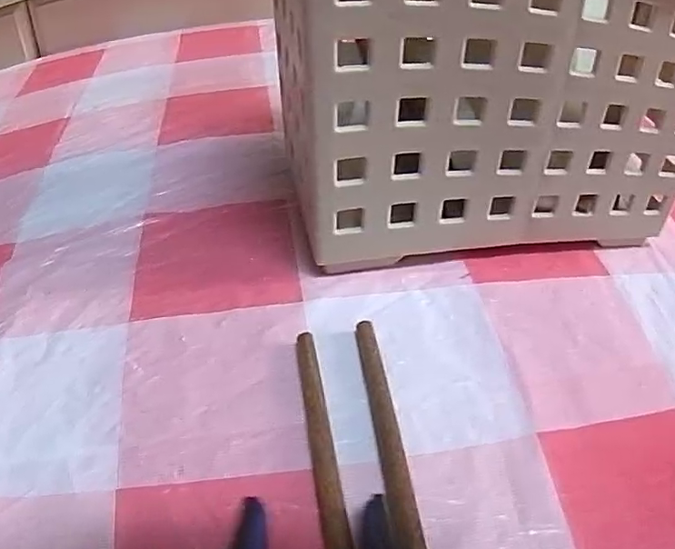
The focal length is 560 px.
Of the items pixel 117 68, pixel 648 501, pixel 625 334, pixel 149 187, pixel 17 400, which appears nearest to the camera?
pixel 648 501

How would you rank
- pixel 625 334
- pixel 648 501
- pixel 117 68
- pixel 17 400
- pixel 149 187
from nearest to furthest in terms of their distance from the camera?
pixel 648 501
pixel 17 400
pixel 625 334
pixel 149 187
pixel 117 68

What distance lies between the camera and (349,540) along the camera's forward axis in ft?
0.398

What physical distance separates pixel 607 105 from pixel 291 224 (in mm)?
119

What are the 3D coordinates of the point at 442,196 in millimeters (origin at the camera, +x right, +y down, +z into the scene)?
(33, -25, 173)

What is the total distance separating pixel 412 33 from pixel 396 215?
0.205ft

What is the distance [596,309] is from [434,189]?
70 millimetres

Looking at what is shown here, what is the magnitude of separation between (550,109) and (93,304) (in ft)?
0.521

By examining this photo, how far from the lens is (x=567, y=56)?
0.143m

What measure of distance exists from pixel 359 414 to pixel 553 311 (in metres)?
0.078

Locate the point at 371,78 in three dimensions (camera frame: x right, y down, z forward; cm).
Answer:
(0.9, -5.1, 14.0)

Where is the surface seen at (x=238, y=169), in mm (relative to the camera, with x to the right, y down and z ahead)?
(-42, -46, 237)

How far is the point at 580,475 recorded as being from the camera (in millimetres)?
134

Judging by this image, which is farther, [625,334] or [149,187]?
[149,187]

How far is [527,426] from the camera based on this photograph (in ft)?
0.478

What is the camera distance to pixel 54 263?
195 millimetres

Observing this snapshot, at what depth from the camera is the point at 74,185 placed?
234 millimetres

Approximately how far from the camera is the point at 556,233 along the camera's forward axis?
0.629 feet

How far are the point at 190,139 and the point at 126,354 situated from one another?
0.436 ft

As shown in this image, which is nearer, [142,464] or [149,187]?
[142,464]

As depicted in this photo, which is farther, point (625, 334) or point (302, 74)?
point (625, 334)

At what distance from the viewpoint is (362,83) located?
0.141 m

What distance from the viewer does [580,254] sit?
7.90 inches
